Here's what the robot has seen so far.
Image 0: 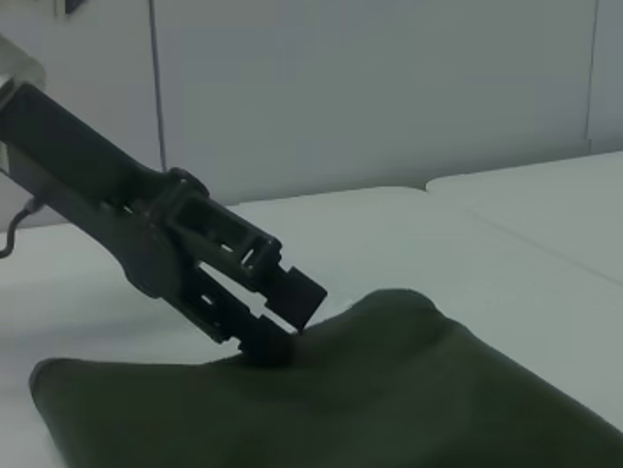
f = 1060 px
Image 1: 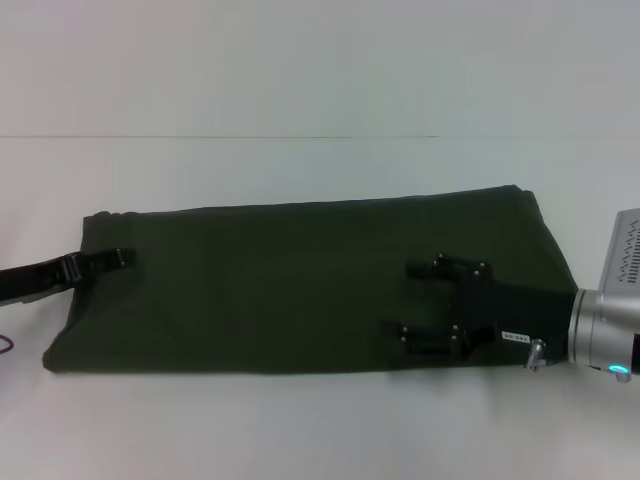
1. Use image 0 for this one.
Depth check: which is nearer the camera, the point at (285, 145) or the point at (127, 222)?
The point at (127, 222)
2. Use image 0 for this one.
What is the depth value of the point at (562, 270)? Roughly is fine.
26 inches
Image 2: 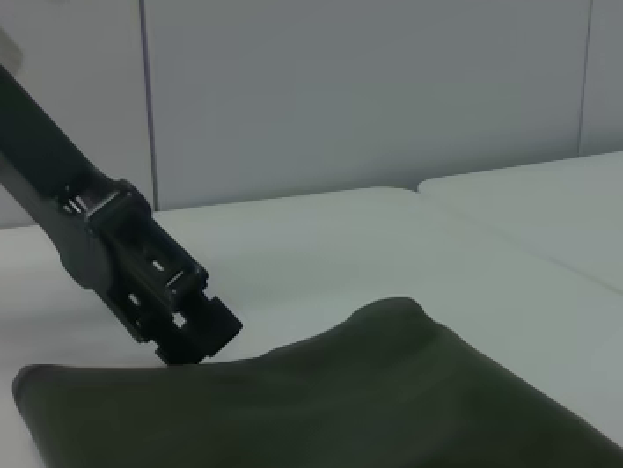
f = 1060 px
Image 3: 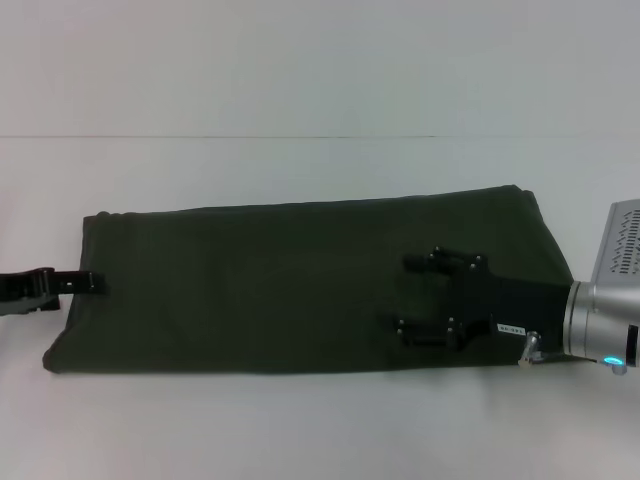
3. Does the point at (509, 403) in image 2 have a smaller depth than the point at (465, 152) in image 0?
Yes
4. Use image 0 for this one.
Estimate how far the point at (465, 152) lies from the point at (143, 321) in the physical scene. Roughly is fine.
16 inches
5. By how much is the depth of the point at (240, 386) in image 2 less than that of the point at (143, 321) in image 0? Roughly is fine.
4 inches
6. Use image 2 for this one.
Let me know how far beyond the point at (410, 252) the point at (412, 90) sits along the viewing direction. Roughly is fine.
6 inches
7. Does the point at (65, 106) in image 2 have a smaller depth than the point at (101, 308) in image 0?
No
